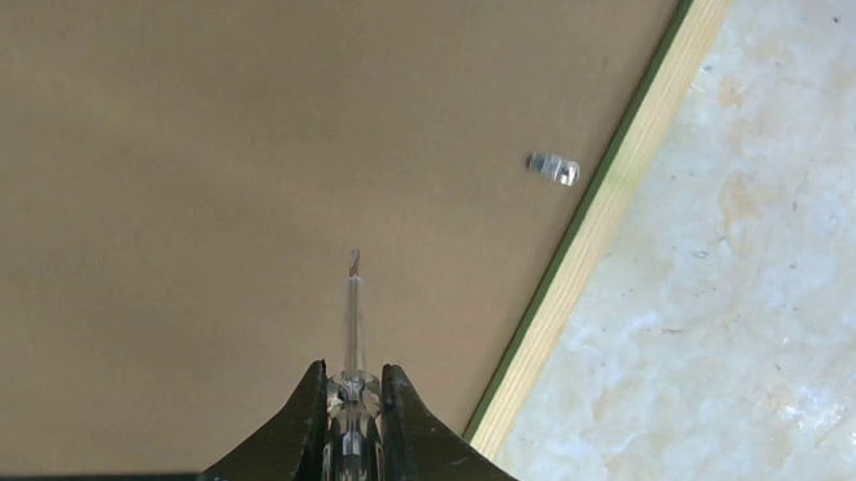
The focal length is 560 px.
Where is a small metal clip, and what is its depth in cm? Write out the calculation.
Pixel: (550, 164)
Endpoints: (528, 158), (578, 176)
Size in the image = √((578 − 528)² + (176 − 158)²) = 53 px
Actual size ≈ 2.4 cm
Distance from the camera = focal length × actual size ÷ size in the image = 560 × 2.4 ÷ 53 = 25.4 cm
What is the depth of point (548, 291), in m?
0.261
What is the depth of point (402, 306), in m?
0.261
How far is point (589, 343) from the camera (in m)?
0.278
